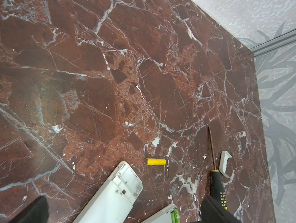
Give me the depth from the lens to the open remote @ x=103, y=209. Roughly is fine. 19 cm.
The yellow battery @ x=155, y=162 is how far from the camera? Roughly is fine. 27 cm.
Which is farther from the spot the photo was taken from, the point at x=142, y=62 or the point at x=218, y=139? The point at x=218, y=139.
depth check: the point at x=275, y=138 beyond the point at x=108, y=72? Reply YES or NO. YES.
